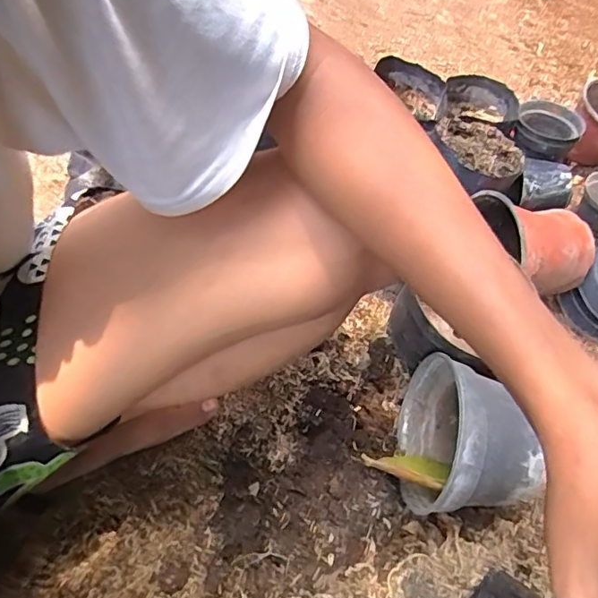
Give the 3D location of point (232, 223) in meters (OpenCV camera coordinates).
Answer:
(-0.041, -0.049, 0.345)

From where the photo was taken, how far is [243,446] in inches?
21.78

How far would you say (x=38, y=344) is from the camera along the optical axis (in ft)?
1.168

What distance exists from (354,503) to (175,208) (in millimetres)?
306

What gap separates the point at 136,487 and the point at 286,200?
346mm

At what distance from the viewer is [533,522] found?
488 millimetres

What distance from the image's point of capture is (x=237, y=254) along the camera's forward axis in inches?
13.53

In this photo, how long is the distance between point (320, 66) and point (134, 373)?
0.714 ft

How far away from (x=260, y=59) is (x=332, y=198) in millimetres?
84

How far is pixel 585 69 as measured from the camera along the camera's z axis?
91.6cm

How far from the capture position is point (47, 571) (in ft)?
1.640

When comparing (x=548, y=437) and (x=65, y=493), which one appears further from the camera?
(x=65, y=493)

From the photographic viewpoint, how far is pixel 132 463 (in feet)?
1.828

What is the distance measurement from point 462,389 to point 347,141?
249 millimetres

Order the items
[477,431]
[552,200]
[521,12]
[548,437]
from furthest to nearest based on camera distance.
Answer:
1. [521,12]
2. [552,200]
3. [477,431]
4. [548,437]

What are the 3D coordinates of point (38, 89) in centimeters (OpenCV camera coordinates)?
(-12.0, -9.9, 25.6)

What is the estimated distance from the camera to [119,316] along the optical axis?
34.9 cm

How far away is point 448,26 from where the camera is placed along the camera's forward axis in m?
1.004

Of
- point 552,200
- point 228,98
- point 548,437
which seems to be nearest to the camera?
point 548,437

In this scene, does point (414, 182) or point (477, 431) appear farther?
point (477, 431)

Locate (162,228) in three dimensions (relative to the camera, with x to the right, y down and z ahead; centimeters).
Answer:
(-8.9, -4.8, 36.7)

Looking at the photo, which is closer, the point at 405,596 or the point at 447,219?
the point at 447,219

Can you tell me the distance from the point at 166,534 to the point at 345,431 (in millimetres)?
180
